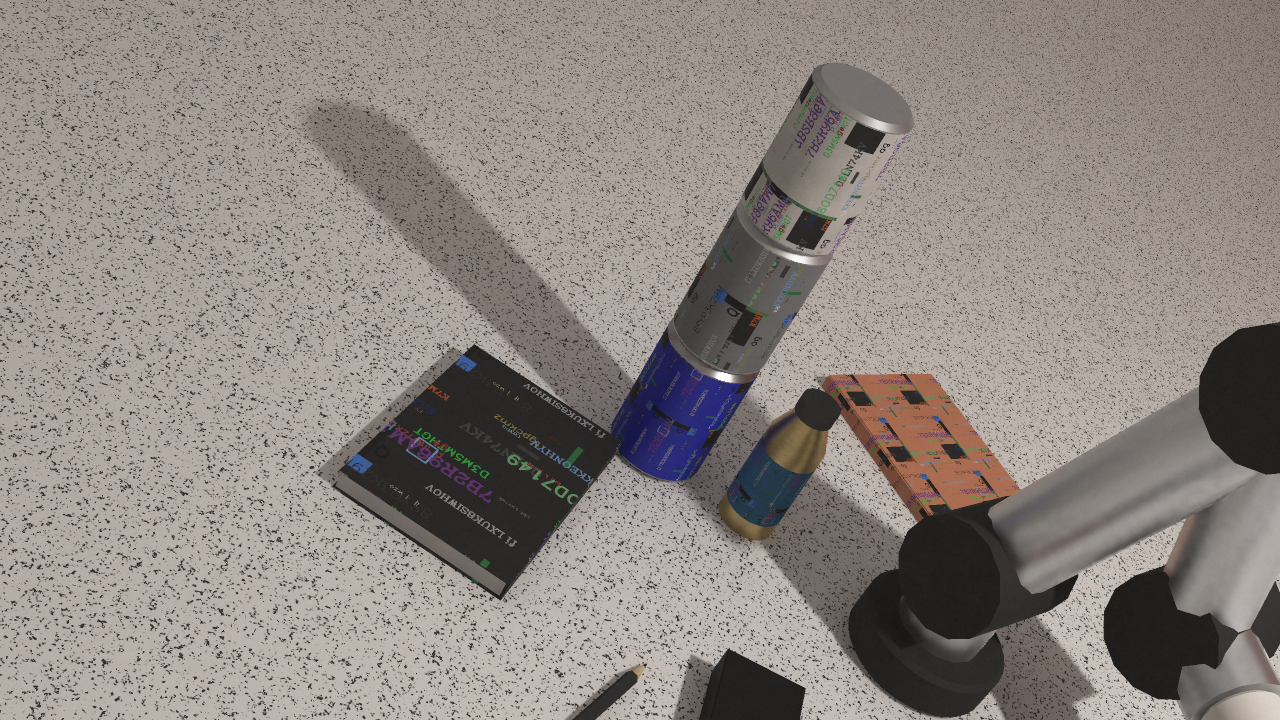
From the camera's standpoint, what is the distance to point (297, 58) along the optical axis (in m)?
1.424

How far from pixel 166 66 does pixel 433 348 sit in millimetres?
354

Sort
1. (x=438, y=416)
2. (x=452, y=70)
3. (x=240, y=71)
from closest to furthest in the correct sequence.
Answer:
(x=438, y=416), (x=240, y=71), (x=452, y=70)

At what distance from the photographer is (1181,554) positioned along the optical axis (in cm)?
104.0

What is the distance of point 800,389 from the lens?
53.97 inches

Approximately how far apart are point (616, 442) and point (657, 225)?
0.346 metres

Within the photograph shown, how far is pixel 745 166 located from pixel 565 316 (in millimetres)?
405

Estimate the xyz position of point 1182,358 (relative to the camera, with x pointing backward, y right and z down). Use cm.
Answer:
(-173.7, 58.2, -0.2)

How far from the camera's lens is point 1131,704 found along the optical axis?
4.063ft

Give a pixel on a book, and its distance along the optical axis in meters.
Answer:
(920, 441), 1.364 meters

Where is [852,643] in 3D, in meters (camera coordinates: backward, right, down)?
(-1.145, 0.150, 0.200)

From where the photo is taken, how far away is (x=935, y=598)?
109.3 centimetres

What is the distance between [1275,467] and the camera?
2.974ft

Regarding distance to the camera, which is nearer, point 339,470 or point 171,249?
point 339,470

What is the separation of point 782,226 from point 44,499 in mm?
485

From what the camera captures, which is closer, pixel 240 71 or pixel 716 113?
pixel 240 71

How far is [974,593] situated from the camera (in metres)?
1.068

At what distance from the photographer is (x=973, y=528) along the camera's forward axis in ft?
3.490
